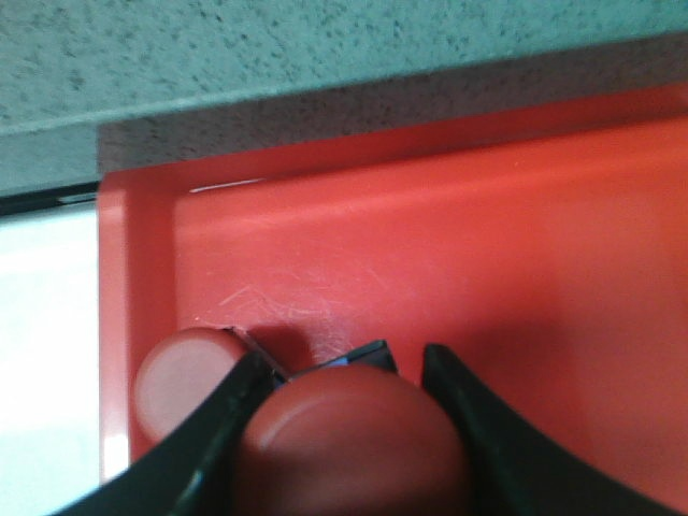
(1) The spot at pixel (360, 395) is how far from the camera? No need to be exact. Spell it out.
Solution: eight centimetres
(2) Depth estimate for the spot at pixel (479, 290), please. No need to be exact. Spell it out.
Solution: twenty-four centimetres
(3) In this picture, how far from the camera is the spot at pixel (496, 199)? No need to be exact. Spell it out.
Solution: twenty-five centimetres
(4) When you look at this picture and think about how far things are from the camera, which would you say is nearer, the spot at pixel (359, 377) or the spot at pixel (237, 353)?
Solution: the spot at pixel (359, 377)
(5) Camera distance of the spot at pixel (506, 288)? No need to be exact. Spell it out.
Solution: twenty-four centimetres
